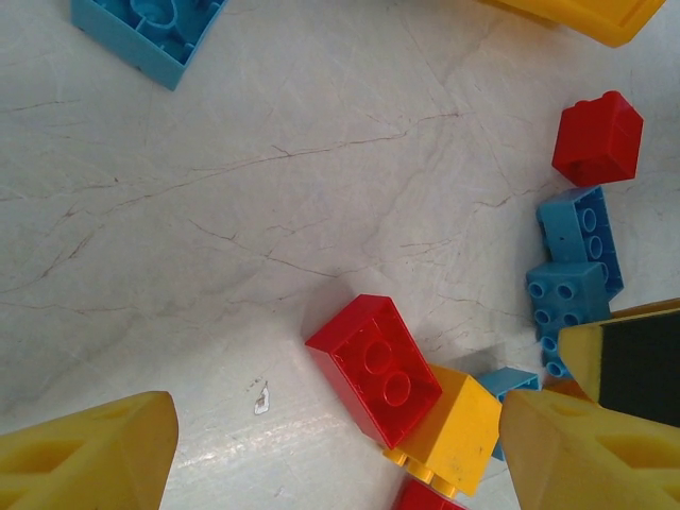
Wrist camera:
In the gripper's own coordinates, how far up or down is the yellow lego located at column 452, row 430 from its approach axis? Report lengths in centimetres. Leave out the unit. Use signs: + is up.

-5.7

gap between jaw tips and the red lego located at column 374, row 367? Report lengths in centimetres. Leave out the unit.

6.2

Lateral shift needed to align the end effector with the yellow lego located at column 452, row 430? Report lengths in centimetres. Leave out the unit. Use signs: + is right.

+4.4

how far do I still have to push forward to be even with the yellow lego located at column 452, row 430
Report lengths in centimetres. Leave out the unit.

4.5

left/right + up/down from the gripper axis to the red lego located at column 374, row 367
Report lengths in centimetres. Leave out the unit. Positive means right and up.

+1.4, -3.1

